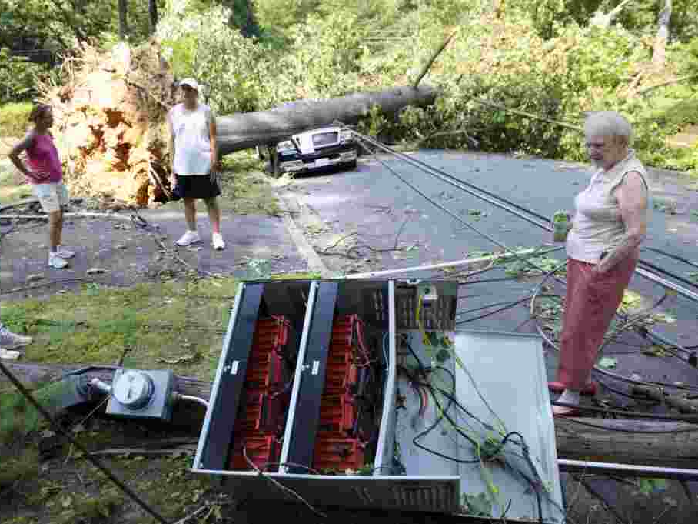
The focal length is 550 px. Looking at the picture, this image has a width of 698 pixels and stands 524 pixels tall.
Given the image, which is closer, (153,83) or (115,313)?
(115,313)

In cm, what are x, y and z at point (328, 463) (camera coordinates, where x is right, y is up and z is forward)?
(-9, -85, 232)

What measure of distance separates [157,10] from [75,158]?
772 inches

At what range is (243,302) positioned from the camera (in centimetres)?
280

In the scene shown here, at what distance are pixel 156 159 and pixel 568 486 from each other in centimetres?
712

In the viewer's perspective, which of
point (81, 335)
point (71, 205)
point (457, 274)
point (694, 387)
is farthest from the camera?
point (71, 205)

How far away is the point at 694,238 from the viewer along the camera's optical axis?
655 centimetres

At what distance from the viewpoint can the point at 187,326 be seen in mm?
4281

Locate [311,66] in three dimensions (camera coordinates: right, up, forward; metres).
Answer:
(-0.94, 4.89, 13.83)

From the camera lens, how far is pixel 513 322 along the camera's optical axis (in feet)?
14.6

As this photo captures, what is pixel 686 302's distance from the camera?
477 centimetres

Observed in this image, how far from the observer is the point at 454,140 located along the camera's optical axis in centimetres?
1405

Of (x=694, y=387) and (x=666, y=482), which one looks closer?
(x=666, y=482)

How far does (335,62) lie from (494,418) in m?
13.3

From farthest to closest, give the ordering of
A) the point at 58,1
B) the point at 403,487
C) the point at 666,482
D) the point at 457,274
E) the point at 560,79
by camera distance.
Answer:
the point at 58,1 → the point at 560,79 → the point at 457,274 → the point at 666,482 → the point at 403,487

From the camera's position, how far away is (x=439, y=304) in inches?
115

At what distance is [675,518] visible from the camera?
8.41ft

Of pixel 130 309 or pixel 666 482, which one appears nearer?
pixel 666 482

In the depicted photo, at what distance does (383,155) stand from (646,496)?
10.2 m

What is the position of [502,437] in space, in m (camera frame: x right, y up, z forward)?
(0.72, -0.82, 2.61)

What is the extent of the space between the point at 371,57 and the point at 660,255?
39.3 ft

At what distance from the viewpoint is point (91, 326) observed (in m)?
4.25

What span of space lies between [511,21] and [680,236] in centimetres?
1064
